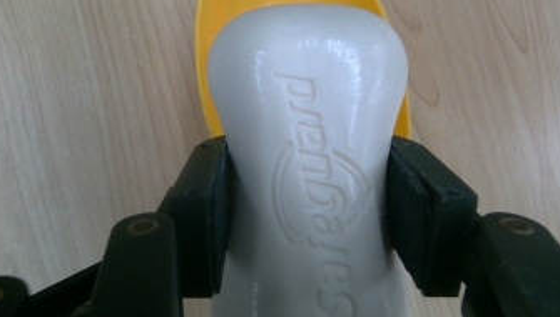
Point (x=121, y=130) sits 17.4 centimetres from the camera.
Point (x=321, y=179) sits 8.4 centimetres from the camera.
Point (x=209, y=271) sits 7.4 centimetres from the camera.
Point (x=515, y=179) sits 20.0 centimetres from the camera.
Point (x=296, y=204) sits 8.4 centimetres from the camera.
